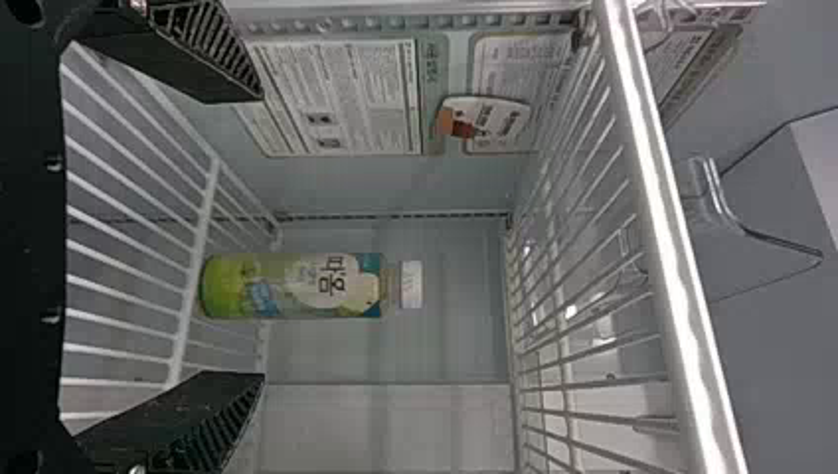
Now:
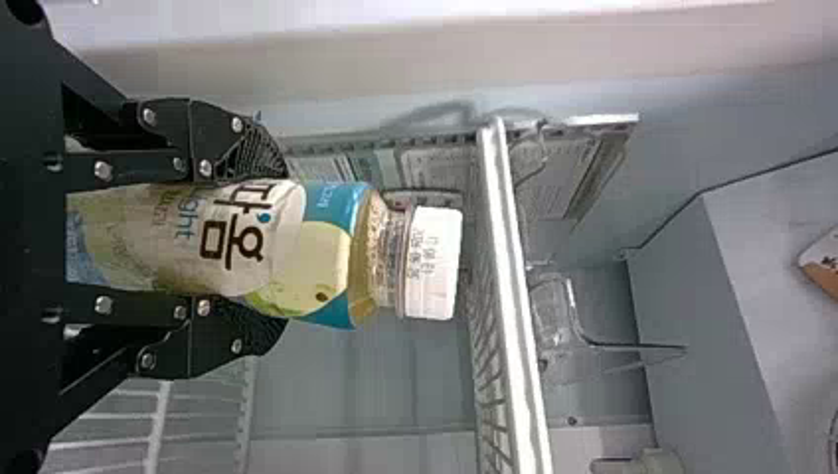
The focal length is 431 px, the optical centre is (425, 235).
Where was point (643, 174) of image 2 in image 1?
[734, 93]
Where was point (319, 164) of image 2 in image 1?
[381, 51]
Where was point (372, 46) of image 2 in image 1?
out of view
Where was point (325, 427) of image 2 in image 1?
[347, 375]
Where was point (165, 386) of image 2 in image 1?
[187, 306]
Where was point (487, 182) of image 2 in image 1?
[611, 41]
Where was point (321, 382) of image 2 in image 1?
[343, 328]
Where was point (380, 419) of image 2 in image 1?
[406, 369]
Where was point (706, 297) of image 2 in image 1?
[786, 238]
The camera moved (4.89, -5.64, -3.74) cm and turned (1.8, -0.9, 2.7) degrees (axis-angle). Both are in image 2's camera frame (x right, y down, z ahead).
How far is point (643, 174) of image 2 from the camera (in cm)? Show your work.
Match in image 1: (734, 93)
Lens distortion: small
With the camera's turn undone = (734, 93) rotated by (-1.8, 0.9, -2.7) degrees = (734, 92)
Parallax in x = 734 - 643 = 91 px
Pixels from centre = 734 - 425 = 309 px
Depth = (focal length * move right - pixels from centre * move ahead) / parallax = (431 * 4.89 - 309 * (-3.74)) / 91 = (2107.59 - (-1155.66)) / 91 = 3263.25 / 91 = 35.9 cm
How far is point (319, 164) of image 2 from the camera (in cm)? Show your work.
Match in image 1: (381, 51)
Lens distortion: small
With the camera's turn undone = (381, 51) rotated by (-1.8, 0.9, -2.7) degrees = (380, 69)
Parallax in y = 69 - 164 = -95 px
Pixels from centre = 69 - 235 = -166 px
Depth = (focal length * move down - pixels from centre * move ahead) / parallax = (431 * (-5.64) - (-166) * (-3.74)) / (-95) = (-2430.84 - 620.84) / (-95) = -3051.68 / (-95) = 32.1 cm
